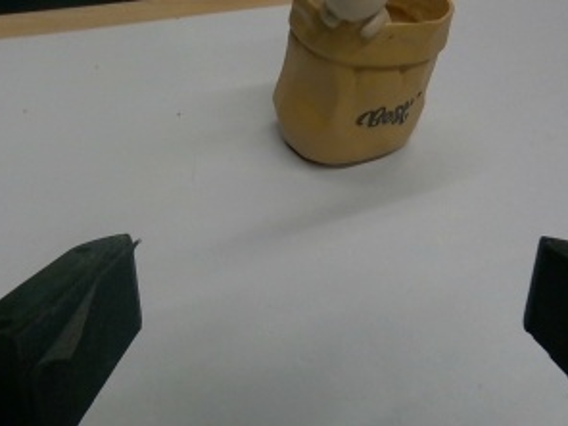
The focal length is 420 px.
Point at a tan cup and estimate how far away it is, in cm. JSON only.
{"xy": [359, 81], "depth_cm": 19.3}
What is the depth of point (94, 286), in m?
0.073
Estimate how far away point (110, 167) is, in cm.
21.9
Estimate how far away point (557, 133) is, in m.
0.273
